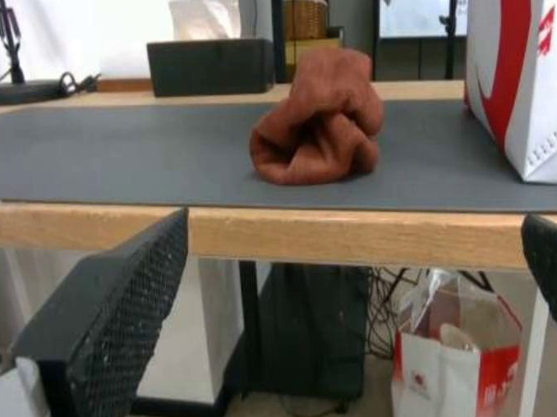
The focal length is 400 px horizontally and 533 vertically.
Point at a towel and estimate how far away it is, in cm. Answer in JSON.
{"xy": [315, 139], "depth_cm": 31.2}
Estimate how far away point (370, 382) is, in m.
1.239
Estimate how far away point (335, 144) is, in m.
0.295
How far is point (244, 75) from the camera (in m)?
0.780
